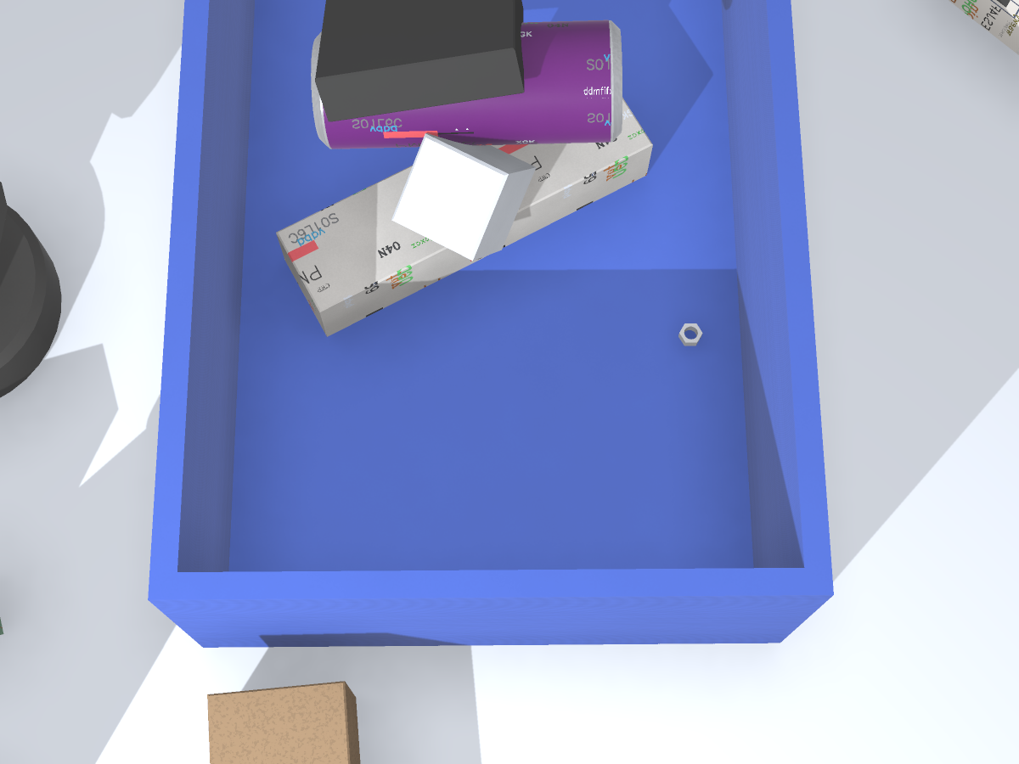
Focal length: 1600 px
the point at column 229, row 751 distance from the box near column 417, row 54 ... 296 mm.
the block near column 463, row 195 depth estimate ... 692 mm.
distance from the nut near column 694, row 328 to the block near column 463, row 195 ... 139 mm.
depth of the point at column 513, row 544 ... 730 mm.
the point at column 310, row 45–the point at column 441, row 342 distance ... 173 mm.
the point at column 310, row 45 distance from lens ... 809 mm.
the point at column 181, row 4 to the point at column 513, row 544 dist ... 330 mm.
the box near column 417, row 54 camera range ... 664 mm.
